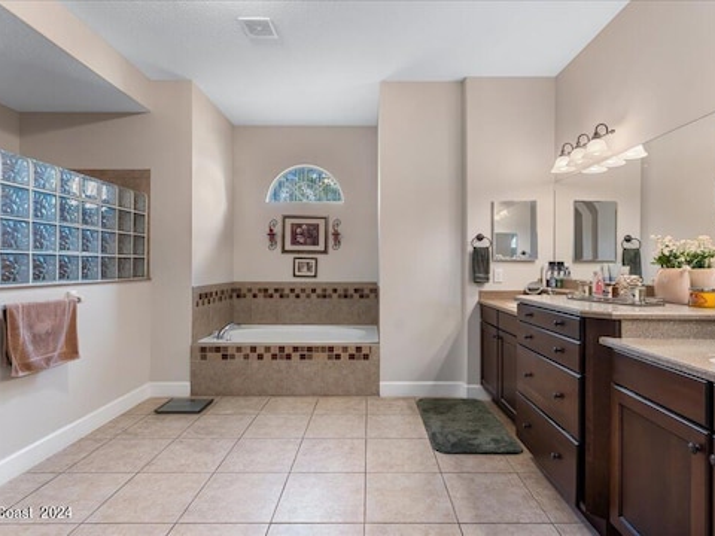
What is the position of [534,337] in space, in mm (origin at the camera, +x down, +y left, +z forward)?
(381, -976, 2144)

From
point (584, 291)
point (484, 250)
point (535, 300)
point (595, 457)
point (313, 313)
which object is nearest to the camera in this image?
point (595, 457)

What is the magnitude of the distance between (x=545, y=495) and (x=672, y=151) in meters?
1.91

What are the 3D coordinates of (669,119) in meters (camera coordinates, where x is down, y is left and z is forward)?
(-0.81, -1.70, 2.08)

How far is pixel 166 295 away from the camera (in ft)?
11.4

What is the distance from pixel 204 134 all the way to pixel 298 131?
1.15 metres

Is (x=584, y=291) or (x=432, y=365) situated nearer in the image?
(x=584, y=291)

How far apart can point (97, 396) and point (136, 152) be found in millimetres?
1964

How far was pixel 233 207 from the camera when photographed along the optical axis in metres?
4.53

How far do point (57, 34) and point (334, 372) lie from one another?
294cm

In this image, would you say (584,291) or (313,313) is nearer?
(584,291)

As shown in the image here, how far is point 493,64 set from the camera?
3.08 meters

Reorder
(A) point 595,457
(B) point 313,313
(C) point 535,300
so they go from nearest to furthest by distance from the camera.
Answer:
1. (A) point 595,457
2. (C) point 535,300
3. (B) point 313,313

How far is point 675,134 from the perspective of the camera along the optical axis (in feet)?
6.65

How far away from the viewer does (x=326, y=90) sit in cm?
356

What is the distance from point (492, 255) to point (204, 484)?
2.57 meters

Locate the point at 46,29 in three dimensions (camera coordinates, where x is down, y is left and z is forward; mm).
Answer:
(-1369, 1770, 2375)

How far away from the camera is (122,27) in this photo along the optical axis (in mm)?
2699

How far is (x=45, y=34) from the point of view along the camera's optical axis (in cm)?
237

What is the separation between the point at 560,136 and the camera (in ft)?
10.5

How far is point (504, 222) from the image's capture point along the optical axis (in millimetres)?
3285

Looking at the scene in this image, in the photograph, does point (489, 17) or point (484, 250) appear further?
point (484, 250)

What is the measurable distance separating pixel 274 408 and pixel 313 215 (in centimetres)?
220
